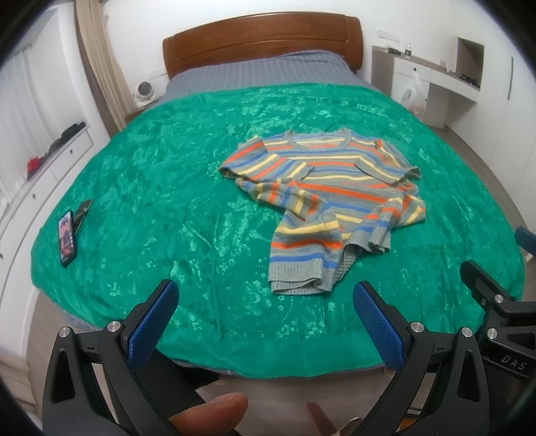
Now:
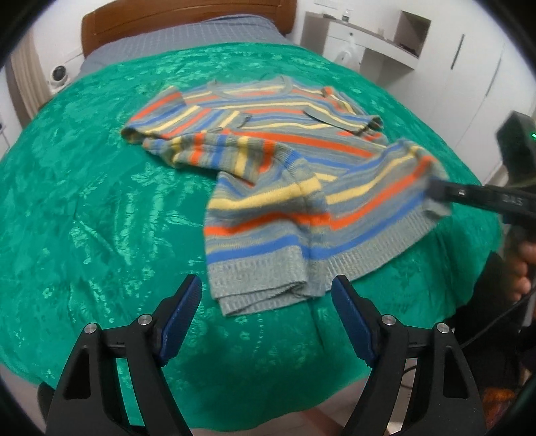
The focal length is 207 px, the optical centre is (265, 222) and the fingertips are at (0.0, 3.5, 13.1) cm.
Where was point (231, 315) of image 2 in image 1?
[276, 293]
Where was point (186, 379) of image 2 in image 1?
[236, 330]
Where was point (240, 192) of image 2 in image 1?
[295, 224]
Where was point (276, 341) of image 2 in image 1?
[298, 316]
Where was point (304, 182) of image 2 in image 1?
[327, 223]
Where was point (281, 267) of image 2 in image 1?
[309, 269]
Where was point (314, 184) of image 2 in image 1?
[334, 224]
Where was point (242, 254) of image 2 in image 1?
[289, 259]
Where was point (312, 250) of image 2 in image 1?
[329, 263]
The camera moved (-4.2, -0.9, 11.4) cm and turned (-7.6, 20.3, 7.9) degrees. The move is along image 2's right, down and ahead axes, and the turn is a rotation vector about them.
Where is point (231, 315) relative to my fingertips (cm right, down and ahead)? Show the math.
Match in image 1: (276, 293)
Lens distortion: small
Without the rotation = (276, 293) rotated by (7.6, -20.3, -7.9) degrees = (210, 268)
Disparity in y = 268 - 315 = -47 px
Pixels from centre = 268 - 222 = 46 px
Depth = (focal length * move down - pixels from centre * move ahead) / disparity = (207 * (-0.9) - 46 * 11.4) / (-47) = (-186.3 - 524.4) / (-47) = -710.7 / (-47) = 15.1 cm
Right of the camera ≈ -2.7 cm
Down from the camera ≈ 7.4 cm
Offset = (right, down, depth) - fingertips = (-2.7, 7.4, 15.1) - (0.0, 3.5, 13.1) = (-2.7, 3.9, 2.0) cm
Between the fingers? no
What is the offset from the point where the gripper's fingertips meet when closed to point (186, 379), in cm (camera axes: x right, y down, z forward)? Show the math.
Match in image 1: (236, 330)
Lens distortion: too large to triangulate
Estimated depth ≈ 12.0 cm
Right of the camera ≈ -6.2 cm
Down from the camera ≈ 12.4 cm
Offset = (right, down, depth) - fingertips = (-6.2, 12.4, 12.0) - (0.0, 3.5, 13.1) = (-6.2, 8.9, -1.1) cm
Between the fingers? no
